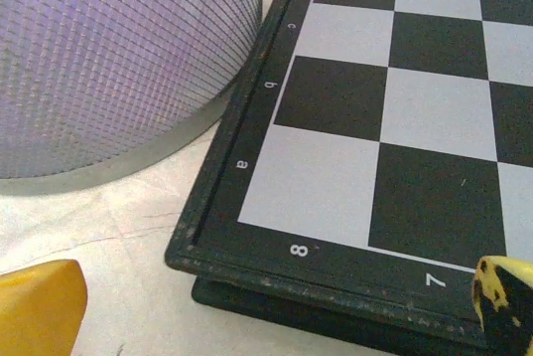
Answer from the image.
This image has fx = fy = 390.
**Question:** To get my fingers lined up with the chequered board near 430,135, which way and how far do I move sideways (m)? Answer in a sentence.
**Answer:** The off-center distance of the chequered board near 430,135 from the gripper centerline is 0.055 metres right.

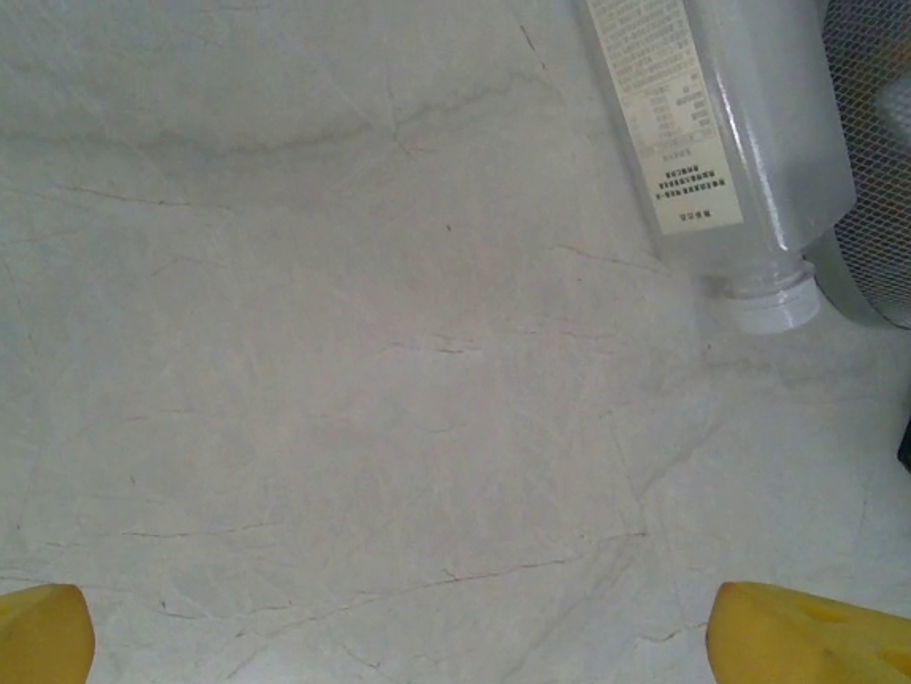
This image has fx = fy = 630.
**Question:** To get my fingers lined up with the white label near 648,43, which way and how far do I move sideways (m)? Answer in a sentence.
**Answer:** The off-center distance of the white label near 648,43 from the gripper centerline is 0.085 metres right.

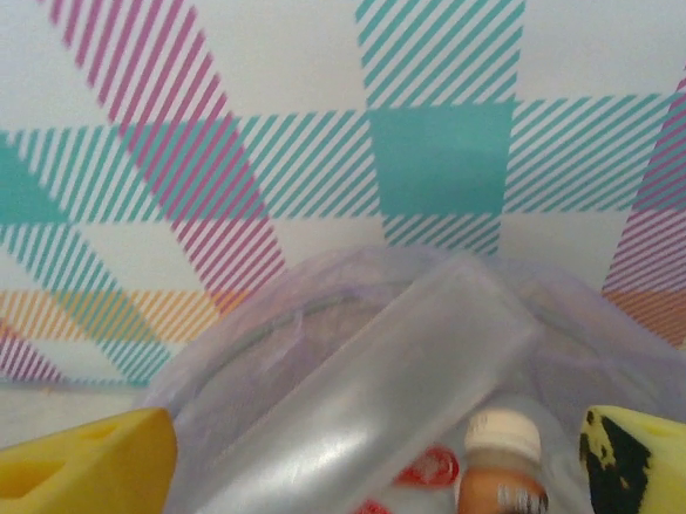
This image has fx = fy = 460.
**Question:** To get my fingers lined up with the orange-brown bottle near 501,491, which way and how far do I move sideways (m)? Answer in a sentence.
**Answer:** The off-center distance of the orange-brown bottle near 501,491 from the gripper centerline is 0.050 metres right.

